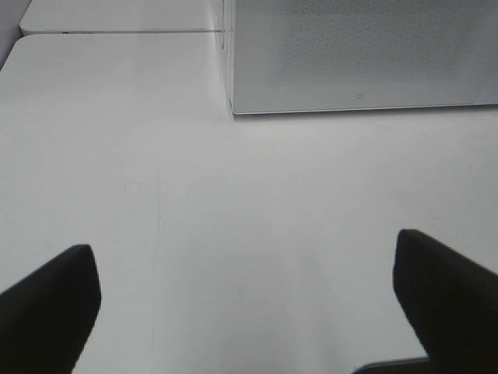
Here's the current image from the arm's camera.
The left/right displacement of the microwave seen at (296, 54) relative to the tool tip is 2.5 inches to the right.
Only counting the approach direction, the microwave is forward of the fingertip plane by 14.8 inches.
